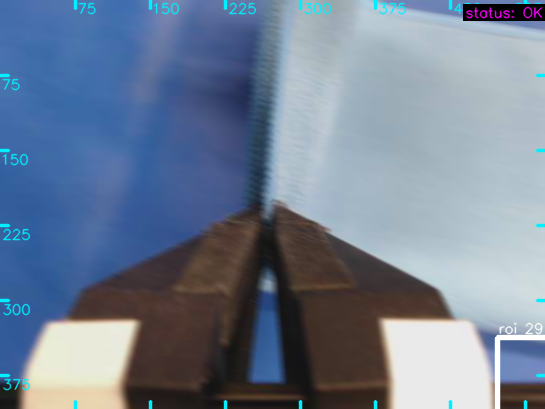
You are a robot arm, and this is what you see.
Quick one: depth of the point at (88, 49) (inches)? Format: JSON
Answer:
{"estimate_in": 10}
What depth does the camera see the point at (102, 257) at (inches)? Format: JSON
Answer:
{"estimate_in": 9}
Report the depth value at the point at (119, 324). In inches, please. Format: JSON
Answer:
{"estimate_in": 3}
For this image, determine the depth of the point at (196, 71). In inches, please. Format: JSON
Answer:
{"estimate_in": 10}
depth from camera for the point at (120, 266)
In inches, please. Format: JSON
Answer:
{"estimate_in": 9}
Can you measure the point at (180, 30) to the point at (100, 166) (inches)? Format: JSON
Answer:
{"estimate_in": 3}
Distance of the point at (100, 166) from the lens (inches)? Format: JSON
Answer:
{"estimate_in": 9}
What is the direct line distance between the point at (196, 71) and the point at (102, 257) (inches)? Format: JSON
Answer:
{"estimate_in": 4}
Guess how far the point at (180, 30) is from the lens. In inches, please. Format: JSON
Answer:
{"estimate_in": 10}
